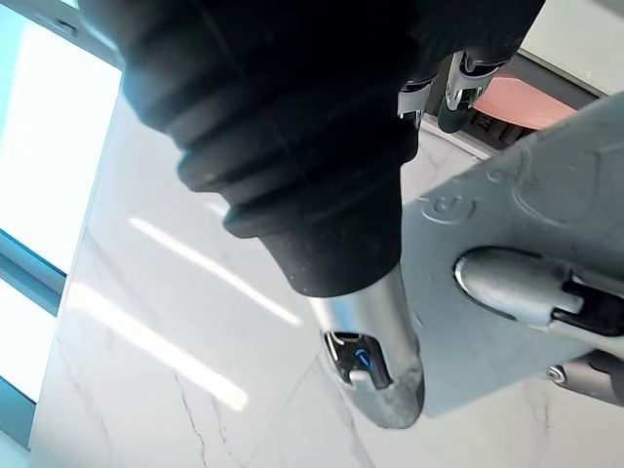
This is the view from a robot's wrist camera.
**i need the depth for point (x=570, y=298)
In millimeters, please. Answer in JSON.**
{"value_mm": 76}

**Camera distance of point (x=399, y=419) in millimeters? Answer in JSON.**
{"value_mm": 92}

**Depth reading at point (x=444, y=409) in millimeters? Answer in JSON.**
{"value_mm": 128}

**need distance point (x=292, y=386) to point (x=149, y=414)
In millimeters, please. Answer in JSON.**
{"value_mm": 402}

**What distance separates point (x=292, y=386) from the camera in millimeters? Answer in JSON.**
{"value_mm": 696}

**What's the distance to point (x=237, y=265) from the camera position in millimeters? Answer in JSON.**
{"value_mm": 676}

